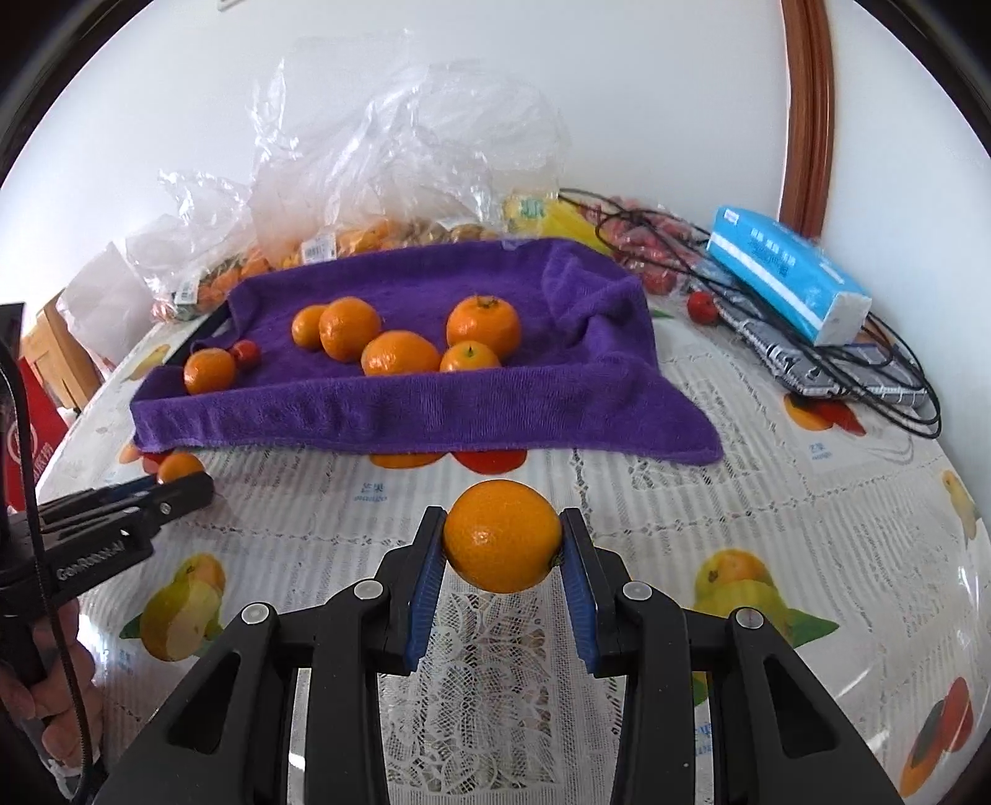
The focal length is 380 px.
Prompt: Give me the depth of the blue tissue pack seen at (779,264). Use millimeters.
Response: 237 mm

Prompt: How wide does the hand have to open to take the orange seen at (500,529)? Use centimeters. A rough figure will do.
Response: 3 cm

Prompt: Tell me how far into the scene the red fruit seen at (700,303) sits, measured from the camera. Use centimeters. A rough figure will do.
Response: 27 cm

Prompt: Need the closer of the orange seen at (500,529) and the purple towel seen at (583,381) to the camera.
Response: the orange

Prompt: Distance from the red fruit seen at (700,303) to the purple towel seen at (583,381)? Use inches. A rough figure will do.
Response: 7 in

